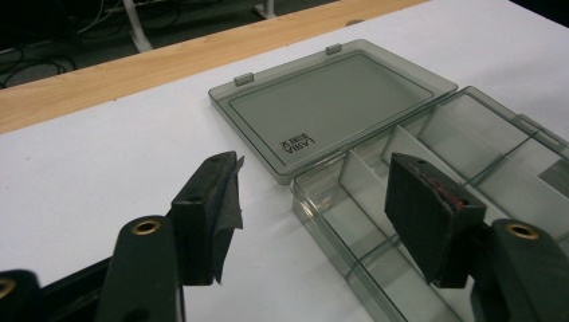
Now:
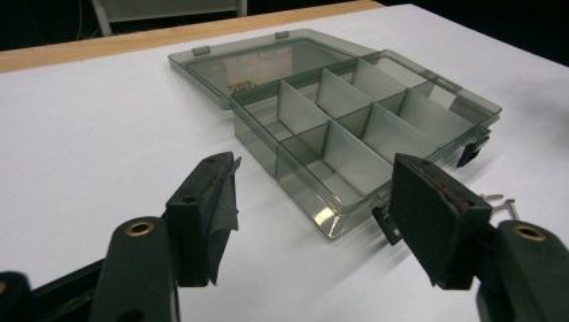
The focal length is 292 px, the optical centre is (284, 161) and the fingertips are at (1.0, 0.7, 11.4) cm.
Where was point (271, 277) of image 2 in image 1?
out of view
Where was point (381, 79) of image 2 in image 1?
[465, 136]
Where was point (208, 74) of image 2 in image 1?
[255, 117]
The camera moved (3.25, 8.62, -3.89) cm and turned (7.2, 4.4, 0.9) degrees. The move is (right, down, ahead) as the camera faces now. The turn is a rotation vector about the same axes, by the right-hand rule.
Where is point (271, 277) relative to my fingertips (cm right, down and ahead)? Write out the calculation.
Same point in image 1: out of view, so can't triangulate
Depth ≈ 16.9 cm
Right of the camera = (x − centre x) × depth ÷ focal length = (271 − 284) × 16.9 ÷ 292 = -0.8 cm
Down from the camera = (y − centre y) × depth ÷ focal length = (277 − 161) × 16.9 ÷ 292 = 6.7 cm
Offset = (right, down, depth) − fingertips = (-0.8, 6.7, 16.9) − (1.0, 0.7, 11.4) = (-1.8, 6.0, 5.5) cm
Between the fingers? no
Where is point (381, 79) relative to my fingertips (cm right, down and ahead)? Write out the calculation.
Same point in image 1: (465, 136)
Lens distortion: small
Without the rotation = (465, 136) rotated by (-7.2, -4.4, -0.9) degrees = (435, 171)
Shift in y = 171 − 79 = 92 px
Pixels from centre = 171 − 161 = 10 px
Depth = (focal length × move down − pixels from centre × move ahead) ÷ shift = (292 × 8.62 − 10 × (-3.89)) ÷ 92 = (2517.04 − (-38.9)) ÷ 92 = 2555.94 ÷ 92 = 27.8 cm
Right of the camera = (x − centre x) × depth ÷ focal length = (381 − 284) × 27.8 ÷ 292 = 9.2 cm
Down from the camera = (y − centre y) × depth ÷ focal length = (79 − 161) × 27.8 ÷ 292 = -7.8 cm
Offset = (right, down, depth) − fingertips = (9.2, -7.8, 27.8) − (1.0, 0.7, 11.4) = (8.2, -8.5, 16.4) cm
Between the fingers? no
